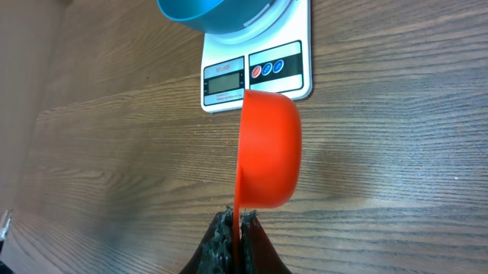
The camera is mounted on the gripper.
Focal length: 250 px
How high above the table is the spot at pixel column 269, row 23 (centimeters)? About 3.3 centimetres
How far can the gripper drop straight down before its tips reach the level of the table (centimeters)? About 16.8 centimetres
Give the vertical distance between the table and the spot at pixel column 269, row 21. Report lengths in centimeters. About 3.5 centimetres
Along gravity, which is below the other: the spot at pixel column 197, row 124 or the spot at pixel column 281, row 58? The spot at pixel column 197, row 124
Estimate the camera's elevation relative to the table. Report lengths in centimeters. About 25.2 centimetres
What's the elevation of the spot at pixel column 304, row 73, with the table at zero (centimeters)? About 1.8 centimetres
